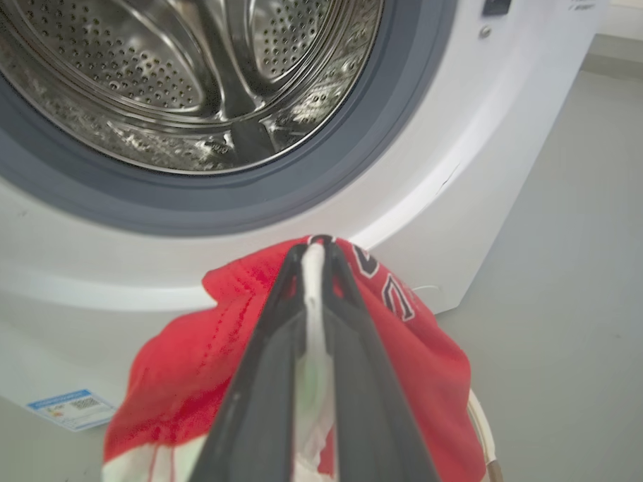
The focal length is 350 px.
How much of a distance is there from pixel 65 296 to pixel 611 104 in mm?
1477

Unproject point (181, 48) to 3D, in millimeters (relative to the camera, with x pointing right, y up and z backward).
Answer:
(-225, 308, -543)

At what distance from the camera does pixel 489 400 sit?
514 mm

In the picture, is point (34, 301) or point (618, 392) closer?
point (34, 301)

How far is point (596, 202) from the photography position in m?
0.775

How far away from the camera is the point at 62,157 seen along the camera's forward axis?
0.265m

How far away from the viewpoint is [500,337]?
0.578 meters

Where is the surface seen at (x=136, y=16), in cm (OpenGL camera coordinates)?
(-27.3, 33.2, -49.6)

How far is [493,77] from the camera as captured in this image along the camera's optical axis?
0.290 metres

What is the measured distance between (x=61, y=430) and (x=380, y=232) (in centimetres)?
54.0

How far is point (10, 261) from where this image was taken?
273mm

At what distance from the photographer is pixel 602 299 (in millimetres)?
612

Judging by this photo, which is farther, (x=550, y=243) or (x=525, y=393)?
(x=550, y=243)

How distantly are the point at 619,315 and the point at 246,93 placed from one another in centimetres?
76.5

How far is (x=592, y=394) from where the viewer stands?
1.667 ft

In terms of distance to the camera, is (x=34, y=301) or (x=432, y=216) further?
(x=432, y=216)
